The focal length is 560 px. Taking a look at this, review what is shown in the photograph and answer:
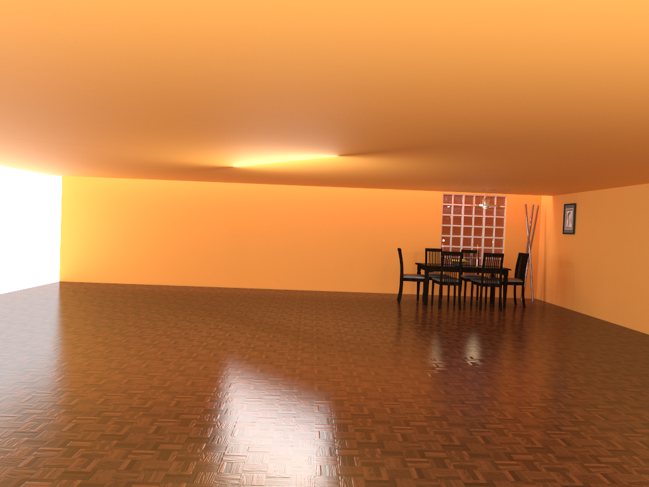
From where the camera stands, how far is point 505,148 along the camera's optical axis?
427 cm

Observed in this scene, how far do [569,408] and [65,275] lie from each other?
8244 mm

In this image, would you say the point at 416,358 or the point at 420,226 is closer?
the point at 416,358

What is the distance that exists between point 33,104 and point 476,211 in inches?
295

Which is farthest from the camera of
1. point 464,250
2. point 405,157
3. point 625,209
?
point 464,250

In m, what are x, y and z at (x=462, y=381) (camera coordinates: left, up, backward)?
(-0.99, -0.99, -4.03)

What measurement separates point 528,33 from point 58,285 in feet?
27.9

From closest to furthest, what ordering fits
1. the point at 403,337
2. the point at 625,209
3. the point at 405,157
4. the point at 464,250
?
the point at 405,157 → the point at 403,337 → the point at 625,209 → the point at 464,250

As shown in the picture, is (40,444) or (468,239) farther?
(468,239)

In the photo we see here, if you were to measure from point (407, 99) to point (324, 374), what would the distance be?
6.99 ft

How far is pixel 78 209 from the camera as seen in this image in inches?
366

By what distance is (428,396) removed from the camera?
364cm

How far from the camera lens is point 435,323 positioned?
6.51m

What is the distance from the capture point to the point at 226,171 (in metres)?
7.03

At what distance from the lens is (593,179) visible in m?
6.28

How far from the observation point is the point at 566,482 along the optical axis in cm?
243

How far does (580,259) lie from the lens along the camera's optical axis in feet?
26.2

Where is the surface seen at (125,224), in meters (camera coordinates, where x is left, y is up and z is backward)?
(3.29, 0.32, -9.31)

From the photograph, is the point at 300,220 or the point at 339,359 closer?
the point at 339,359

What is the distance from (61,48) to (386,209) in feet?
24.7

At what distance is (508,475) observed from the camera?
97.8 inches

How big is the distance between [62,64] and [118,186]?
23.8ft

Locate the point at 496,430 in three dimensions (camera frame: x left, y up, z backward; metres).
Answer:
(-0.93, -1.01, -3.05)
